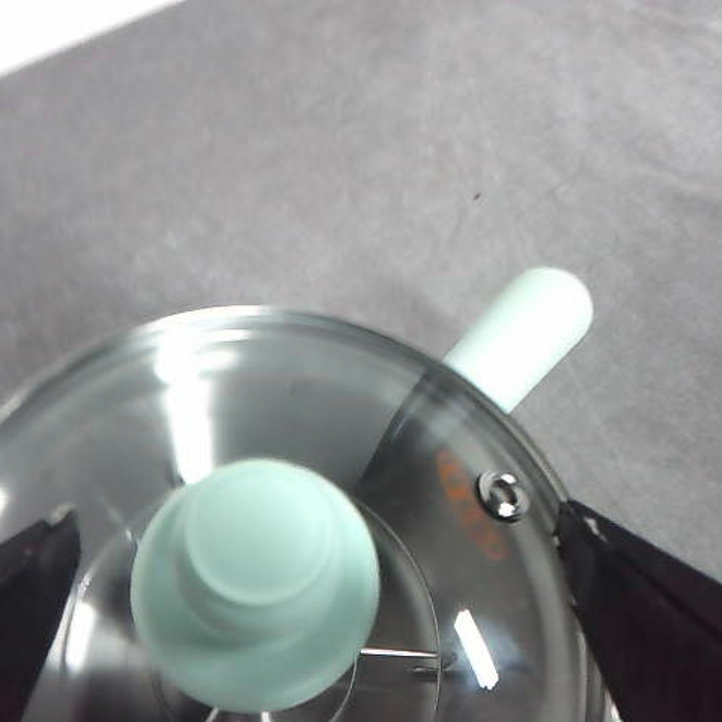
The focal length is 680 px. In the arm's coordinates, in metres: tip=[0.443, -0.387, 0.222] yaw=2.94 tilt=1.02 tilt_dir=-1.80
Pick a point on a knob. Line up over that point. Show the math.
Knob: pixel (256, 581)
Going straight down, the gripper lands at: (325, 525)
Offset right in the picture ≈ -0.012 m
Offset up in the picture ≈ -0.011 m
Picture right, in the arm's axes = (cos(yaw), sin(yaw)) = (cos(2.94), sin(2.94)) = (-0.980, 0.200)
Picture up, in the arm's axes = (-sin(yaw), cos(yaw)) = (-0.200, -0.980)
Move = offset right * picture right + offset up * picture up = -0.012 * (-0.980, 0.200) + (-0.011) * (-0.200, -0.980) = (0.014, 0.008) m
New position = tip + move = (0.443, -0.387) + (0.014, 0.008) = (0.457, -0.379) m
Length of the move = sqrt(0.014^2 + 0.008^2) = 0.016 m
Lined up before moving (within 0.02 m)? 0.016 < 0.02, so yes
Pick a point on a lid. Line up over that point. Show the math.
Lid: pixel (459, 453)
Going straight down, the gripper lands at: (325, 525)
Offset right in the picture ≈ 0.037 m
Offset up in the picture ≈ 0.039 m
Picture right, in the arm's axes = (cos(yaw), sin(yaw)) = (cos(2.94), sin(2.94)) = (-0.980, 0.200)
Picture up, in the arm's axes = (-sin(yaw), cos(yaw)) = (-0.200, -0.980)
Move = offset right * picture right + offset up * picture up = 0.037 * (-0.980, 0.200) + 0.039 * (-0.200, -0.980) = (-0.044, -0.031) m
New position = tip + move = (0.443, -0.387) + (-0.044, -0.031) = (0.399, -0.418) m
Length of the move = sqrt((-0.044)^2 + (-0.031)^2) = 0.054 m
Lined up before moving (within 0.02 m)? 0.054 >= 0.02, so no
